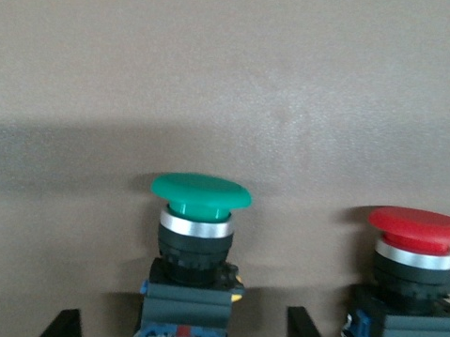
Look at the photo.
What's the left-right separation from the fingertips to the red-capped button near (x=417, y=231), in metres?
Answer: Approximately 0.091 metres right.
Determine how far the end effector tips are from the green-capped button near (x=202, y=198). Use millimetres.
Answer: That's about 63 millimetres.
